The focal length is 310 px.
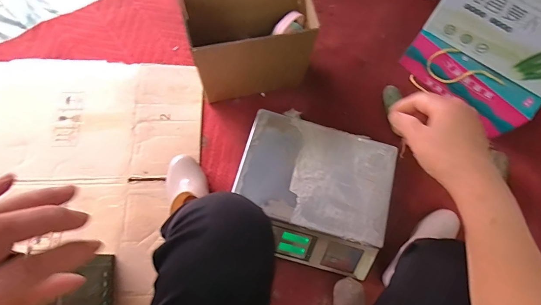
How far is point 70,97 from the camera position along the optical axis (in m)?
0.832

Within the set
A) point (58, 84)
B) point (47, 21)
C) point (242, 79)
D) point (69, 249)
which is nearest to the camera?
point (69, 249)

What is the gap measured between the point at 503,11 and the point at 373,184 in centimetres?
45.8

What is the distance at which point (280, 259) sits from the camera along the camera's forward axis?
71.5 centimetres

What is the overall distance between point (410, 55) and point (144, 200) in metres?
0.771

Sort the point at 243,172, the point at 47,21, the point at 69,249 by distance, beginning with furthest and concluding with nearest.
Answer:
the point at 47,21 → the point at 243,172 → the point at 69,249

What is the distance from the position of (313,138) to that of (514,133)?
63.3 centimetres

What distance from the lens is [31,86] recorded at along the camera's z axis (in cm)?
84.5

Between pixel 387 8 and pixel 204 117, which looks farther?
pixel 387 8

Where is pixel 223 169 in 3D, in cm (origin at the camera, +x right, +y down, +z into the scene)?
(-11.3, 4.1, 78.5)

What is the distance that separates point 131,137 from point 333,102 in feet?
1.710

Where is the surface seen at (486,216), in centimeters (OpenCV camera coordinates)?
(17.1, 5.0, 23.4)

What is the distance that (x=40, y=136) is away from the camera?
827 mm

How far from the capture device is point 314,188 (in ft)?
2.204

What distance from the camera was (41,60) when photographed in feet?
2.826

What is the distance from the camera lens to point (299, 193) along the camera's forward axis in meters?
0.668

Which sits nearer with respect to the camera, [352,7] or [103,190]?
[103,190]

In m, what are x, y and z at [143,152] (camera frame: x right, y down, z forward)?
(-0.302, -0.001, 0.787)

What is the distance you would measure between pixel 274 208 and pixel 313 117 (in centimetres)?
32.0

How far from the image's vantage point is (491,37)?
2.211ft

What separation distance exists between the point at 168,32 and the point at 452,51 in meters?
0.751

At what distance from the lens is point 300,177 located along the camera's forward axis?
67.8 centimetres

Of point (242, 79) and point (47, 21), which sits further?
point (47, 21)
